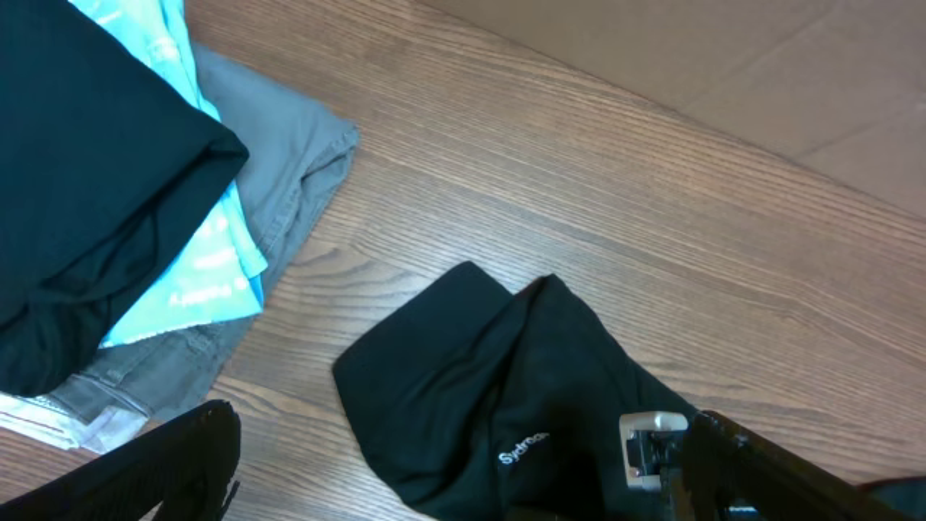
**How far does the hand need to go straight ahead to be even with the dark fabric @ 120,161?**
Around 17.7 centimetres forward.

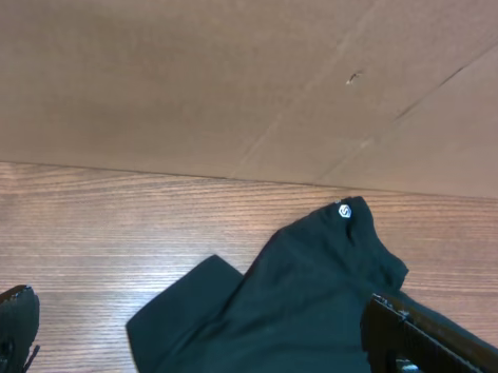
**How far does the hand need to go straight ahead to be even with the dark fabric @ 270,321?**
Around 24.6 centimetres forward.

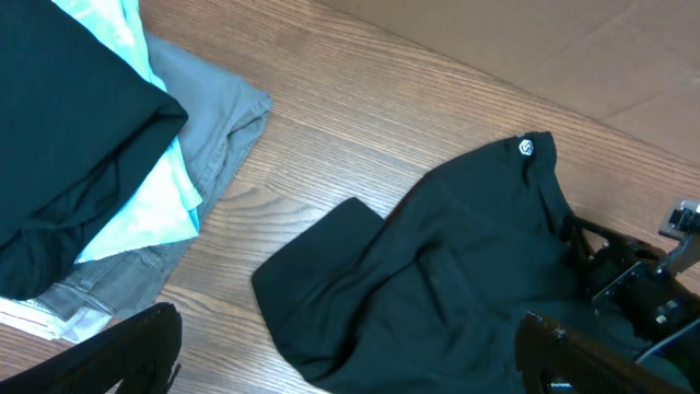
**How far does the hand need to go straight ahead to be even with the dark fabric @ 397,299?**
Around 22.8 centimetres forward.

